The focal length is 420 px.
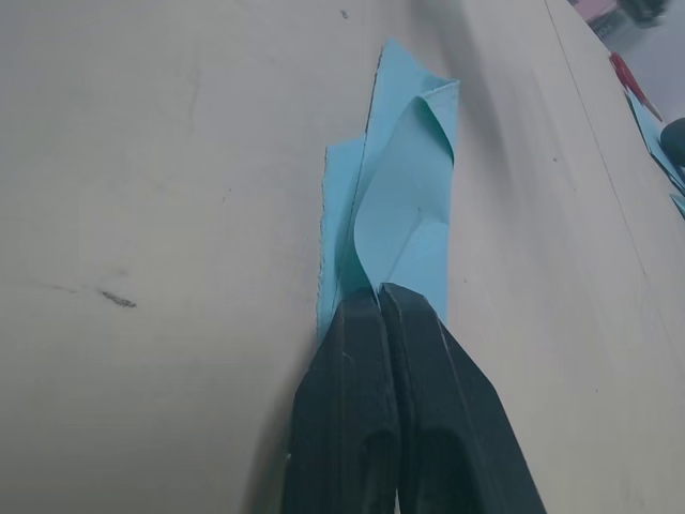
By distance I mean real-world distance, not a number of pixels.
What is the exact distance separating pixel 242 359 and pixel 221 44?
0.078 metres

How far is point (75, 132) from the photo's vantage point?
76 mm

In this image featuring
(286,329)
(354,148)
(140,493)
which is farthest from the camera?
(354,148)

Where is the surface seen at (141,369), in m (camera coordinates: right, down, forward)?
(-0.034, 0.020, 0.070)

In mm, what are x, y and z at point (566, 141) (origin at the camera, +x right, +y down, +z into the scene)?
(154, -77, 287)

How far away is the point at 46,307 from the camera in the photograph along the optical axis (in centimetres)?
6.5

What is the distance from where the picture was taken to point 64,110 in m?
0.076

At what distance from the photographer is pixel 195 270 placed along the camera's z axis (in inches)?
3.18

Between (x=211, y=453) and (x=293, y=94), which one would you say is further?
(x=293, y=94)

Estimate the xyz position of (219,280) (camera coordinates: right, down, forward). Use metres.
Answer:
(-0.024, 0.005, 0.083)

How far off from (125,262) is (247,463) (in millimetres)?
42

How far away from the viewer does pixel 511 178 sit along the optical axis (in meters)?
0.199

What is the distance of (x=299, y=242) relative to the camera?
0.319 ft

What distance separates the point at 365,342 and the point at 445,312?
56 mm

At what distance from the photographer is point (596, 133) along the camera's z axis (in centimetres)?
35.1

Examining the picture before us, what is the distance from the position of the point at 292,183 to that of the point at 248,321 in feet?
0.121

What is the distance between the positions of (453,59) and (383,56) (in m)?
0.071

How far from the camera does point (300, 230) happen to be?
9.9cm

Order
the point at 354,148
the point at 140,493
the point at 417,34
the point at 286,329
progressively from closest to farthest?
the point at 140,493 < the point at 286,329 < the point at 354,148 < the point at 417,34

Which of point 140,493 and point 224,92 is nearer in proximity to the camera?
point 140,493

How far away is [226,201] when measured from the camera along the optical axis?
0.295 ft

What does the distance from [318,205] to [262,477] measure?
6.1cm

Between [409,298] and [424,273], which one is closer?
[409,298]
